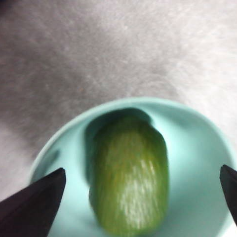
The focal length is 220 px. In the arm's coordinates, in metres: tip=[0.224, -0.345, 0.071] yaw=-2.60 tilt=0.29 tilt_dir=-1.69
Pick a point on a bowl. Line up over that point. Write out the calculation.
Bowl: at (199, 163)
Spot straight below the gripper: (145, 172)
Error right in the picture ≈ 0.046 m
Error up in the picture ≈ -0.009 m (as if seen from straight overhead; perspective puts the point's pixel above the landing spot)
Picture right, in the arm's axes = (cos(yaw), sin(yaw)) = (cos(-2.60), sin(-2.60)) = (-0.857, -0.516)
Picture up, in the arm's axes = (-sin(yaw), cos(yaw)) = (0.516, -0.857)
Move = error right × picture right + error up × picture up = 0.046 × (-0.857, -0.516) + (-0.009) × (0.516, -0.857) = (-0.044, -0.016) m
Target = tip + move = (0.224, -0.345) + (-0.044, -0.016) = (0.180, -0.361) m
Distance to move = √((-0.044)² + (-0.016)²) = 0.047 m
Already lined up (within 0.02 m)? 0.047 ≥ 0.02, so no
